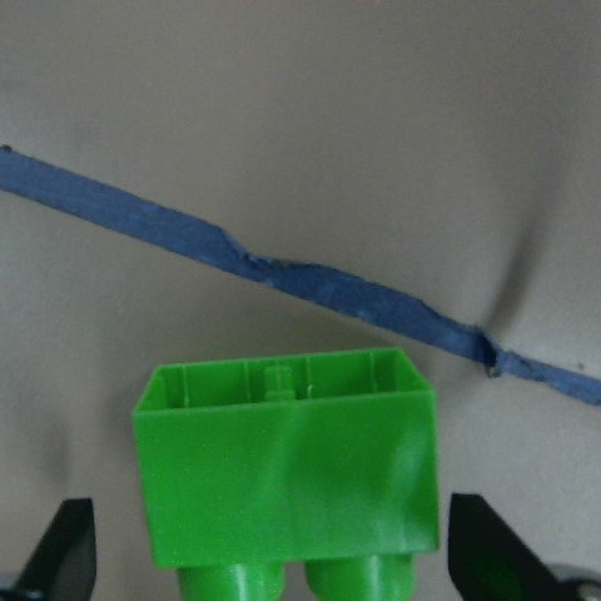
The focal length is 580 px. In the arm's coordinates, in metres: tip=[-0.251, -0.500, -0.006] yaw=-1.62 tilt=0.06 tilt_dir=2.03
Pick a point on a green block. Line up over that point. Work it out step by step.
Green block: at (279, 460)
Where the gripper would land: (269, 514)
Error right in the image ~ 0.002 m
Error up in the image ~ 0.030 m
Image right, in the arm's axes = (cos(yaw), sin(yaw)) = (cos(-1.62), sin(-1.62)) = (-0.049, -0.999)
Image up, in the arm's axes = (-sin(yaw), cos(yaw)) = (0.999, -0.049)
Move = error right * image right + error up * image up = 0.002 * (-0.049, -0.999) + 0.030 * (0.999, -0.049) = (0.030, -0.003) m
Goal = tip + move = (-0.251, -0.500) + (0.030, -0.003) = (-0.221, -0.503) m
Distance to move = sqrt(0.030**2 + (-0.003)**2) = 0.030 m
Lined up before moving (within 0.02 m)? 0.030 >= 0.02, so no
